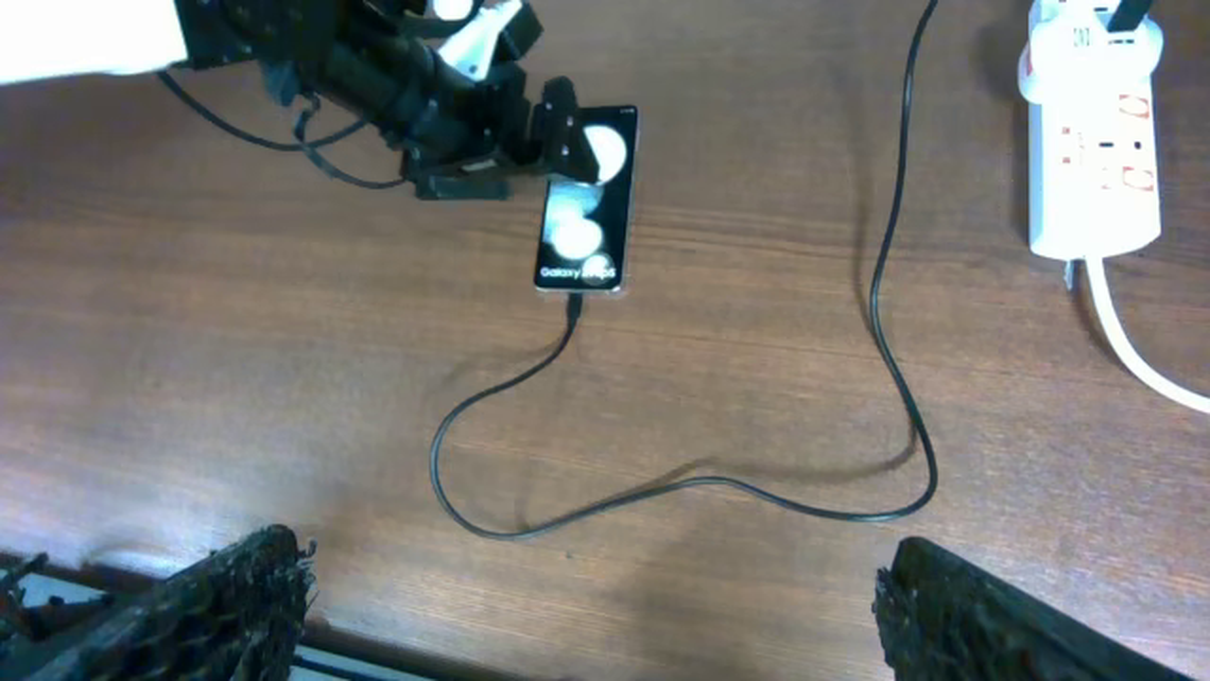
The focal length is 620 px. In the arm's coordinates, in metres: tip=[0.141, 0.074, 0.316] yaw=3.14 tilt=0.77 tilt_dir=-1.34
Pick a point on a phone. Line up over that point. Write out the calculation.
Phone: at (587, 220)
Spot straight below the gripper: (710, 545)
Gap right in the picture ≈ -0.083 m
Gap up in the picture ≈ 0.245 m
Picture right, in the arm's axes = (cos(yaw), sin(yaw)) = (cos(3.14), sin(3.14)) = (-1.000, 0.002)
Picture up, in the arm's axes = (-sin(yaw), cos(yaw)) = (-0.002, -1.000)
Move = gap right × picture right + gap up × picture up = -0.083 × (-1.000, 0.002) + 0.245 × (-0.002, -1.000) = (0.083, -0.245) m
New position = tip + move = (0.141, 0.074) + (0.083, -0.245) = (0.224, -0.171) m
Distance to move = √(0.083² + (-0.245)²) = 0.259 m
Lined up before moving (within 0.02 m)? 0.259 ≥ 0.02, so no
